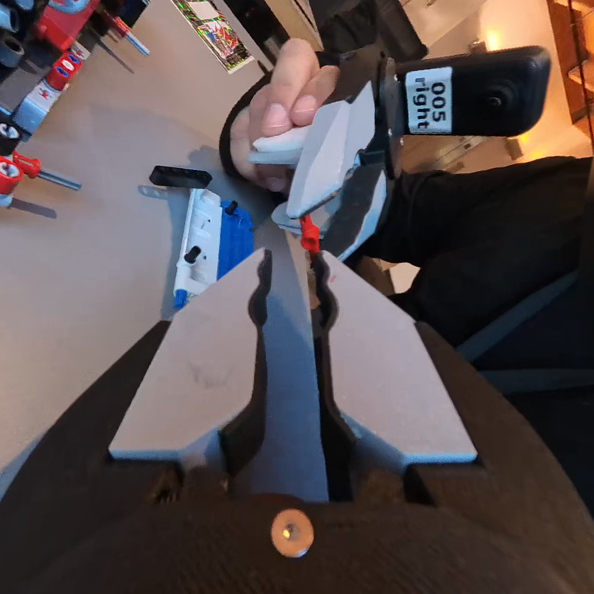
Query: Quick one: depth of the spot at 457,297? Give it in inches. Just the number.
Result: 12.5
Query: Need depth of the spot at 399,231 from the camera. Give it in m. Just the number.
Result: 0.434
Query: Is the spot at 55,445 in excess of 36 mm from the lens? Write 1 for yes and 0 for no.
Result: 1
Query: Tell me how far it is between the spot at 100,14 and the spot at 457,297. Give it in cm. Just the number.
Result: 33.3
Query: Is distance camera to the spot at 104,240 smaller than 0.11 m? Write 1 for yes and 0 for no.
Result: 0
